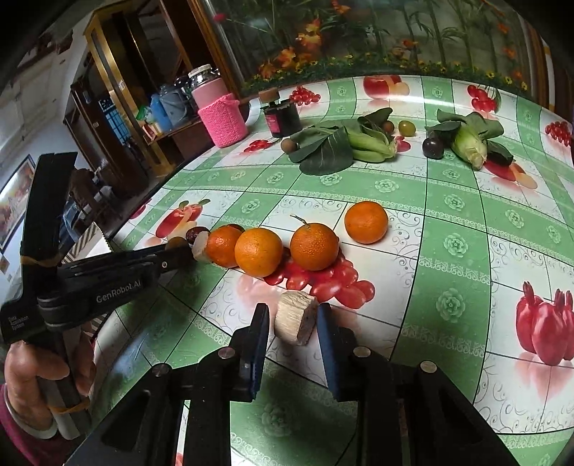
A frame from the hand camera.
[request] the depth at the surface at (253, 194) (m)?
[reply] 0.244 m
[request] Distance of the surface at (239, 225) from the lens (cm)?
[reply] 21.3 cm
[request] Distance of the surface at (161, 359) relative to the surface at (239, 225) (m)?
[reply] 0.143 m
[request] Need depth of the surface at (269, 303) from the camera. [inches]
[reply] 5.8 in
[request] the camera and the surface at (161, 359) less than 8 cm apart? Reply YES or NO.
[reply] NO
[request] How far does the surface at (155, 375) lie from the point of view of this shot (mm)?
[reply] 62 mm
